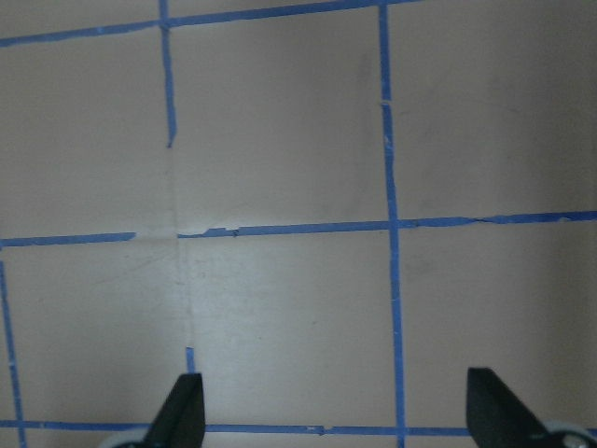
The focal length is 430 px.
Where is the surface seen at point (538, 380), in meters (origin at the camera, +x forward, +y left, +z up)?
(0.479, -0.264, -0.173)

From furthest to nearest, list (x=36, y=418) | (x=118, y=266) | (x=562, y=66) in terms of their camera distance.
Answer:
(x=36, y=418)
(x=118, y=266)
(x=562, y=66)

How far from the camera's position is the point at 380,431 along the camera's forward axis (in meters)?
0.506

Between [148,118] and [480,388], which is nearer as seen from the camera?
[480,388]

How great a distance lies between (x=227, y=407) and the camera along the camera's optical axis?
0.525 m

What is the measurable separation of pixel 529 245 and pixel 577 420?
8.05 inches

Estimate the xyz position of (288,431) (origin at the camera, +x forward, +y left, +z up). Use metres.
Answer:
(0.519, 0.014, -0.248)

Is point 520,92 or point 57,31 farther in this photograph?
point 57,31

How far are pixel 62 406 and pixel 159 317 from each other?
181 mm

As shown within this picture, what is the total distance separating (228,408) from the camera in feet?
1.724

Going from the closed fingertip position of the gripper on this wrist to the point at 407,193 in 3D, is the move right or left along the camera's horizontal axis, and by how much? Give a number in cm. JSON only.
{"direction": "right", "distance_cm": 10.5}

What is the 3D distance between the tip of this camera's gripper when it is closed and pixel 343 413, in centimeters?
38.8

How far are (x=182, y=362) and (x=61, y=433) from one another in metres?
0.197

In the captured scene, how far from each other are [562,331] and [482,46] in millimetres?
318

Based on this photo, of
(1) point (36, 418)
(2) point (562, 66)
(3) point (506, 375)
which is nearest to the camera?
(2) point (562, 66)

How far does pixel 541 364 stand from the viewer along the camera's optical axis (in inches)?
18.77

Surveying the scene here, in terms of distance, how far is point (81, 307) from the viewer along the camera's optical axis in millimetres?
535

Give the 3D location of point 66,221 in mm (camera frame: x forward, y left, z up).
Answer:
(527, 284, 3)

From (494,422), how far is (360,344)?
38.4 cm

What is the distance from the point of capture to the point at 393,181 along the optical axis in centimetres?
47.6

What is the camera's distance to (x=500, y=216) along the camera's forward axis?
46.7cm

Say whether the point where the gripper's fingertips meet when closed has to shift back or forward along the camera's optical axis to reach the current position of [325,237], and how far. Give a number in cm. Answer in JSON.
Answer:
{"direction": "forward", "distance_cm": 33.1}

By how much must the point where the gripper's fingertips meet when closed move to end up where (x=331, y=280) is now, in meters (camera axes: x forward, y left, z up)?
(0.335, -0.024, -0.007)

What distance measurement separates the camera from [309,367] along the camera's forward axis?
508 mm

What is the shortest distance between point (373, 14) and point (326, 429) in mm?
472

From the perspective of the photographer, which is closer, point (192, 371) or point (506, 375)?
point (506, 375)

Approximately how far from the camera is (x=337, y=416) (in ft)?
1.673
